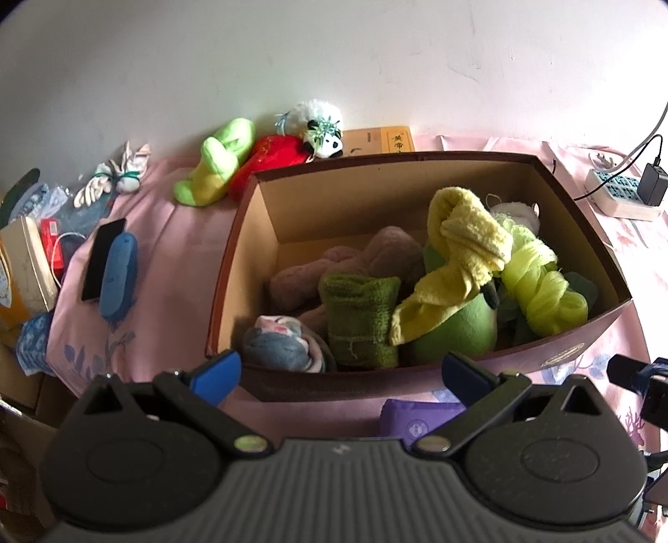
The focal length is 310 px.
1. camera to the spot at pixel 90,261 longer than camera to the mauve towel at 376,255?
Yes.
2. camera to the grey-pink sock roll at 280,347 longer than camera to the lime plush at 217,163?
No.
3. camera to the white plush at 322,125 longer than camera to the brown cardboard box at 234,259?
Yes.
4. camera to the dark green towel at 359,313 longer than camera to the black phone at 100,259?
No.
5. camera to the blue case at 119,276 longer than camera to the purple packet at 418,418?
Yes.
